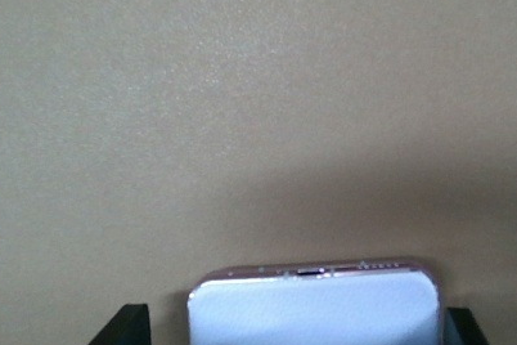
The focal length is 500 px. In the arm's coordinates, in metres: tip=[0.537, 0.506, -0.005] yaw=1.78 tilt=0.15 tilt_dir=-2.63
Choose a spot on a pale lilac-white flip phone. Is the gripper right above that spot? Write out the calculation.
Pale lilac-white flip phone: at (319, 343)
Going straight down, the gripper lands at: (301, 319)
Offset right in the picture ≈ 0.007 m
Offset up in the picture ≈ 0.001 m
Picture right, in the arm's axes = (cos(yaw), sin(yaw)) = (cos(1.78), sin(1.78)) = (-0.208, 0.978)
Picture up, in the arm's axes = (-sin(yaw), cos(yaw)) = (-0.978, -0.208)
Move = offset right × picture right + offset up × picture up = 0.007 × (-0.208, 0.978) + 0.001 × (-0.978, -0.208) = (-0.002, 0.007) m
Goal = tip + move = (0.537, 0.506) + (-0.002, 0.007) = (0.535, 0.513) m
Distance to move = √((-0.002)² + 0.007²) = 0.007 m
Lined up (within 0.02 m)? 0.007 < 0.02, so yes
